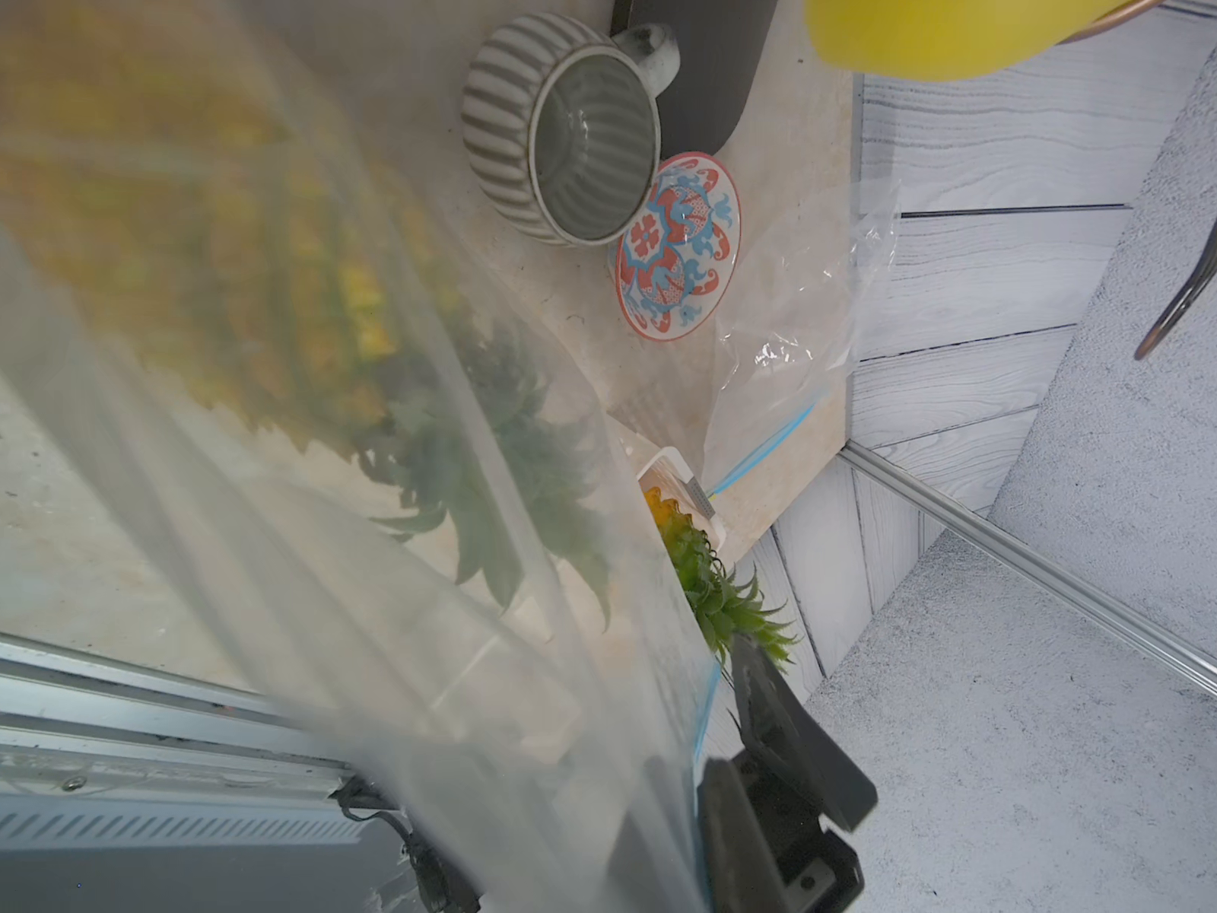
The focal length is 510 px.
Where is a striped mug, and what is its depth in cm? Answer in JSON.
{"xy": [560, 119], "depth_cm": 27.3}
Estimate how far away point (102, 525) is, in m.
0.270
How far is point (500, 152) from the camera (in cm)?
25.8
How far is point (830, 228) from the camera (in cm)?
56.3
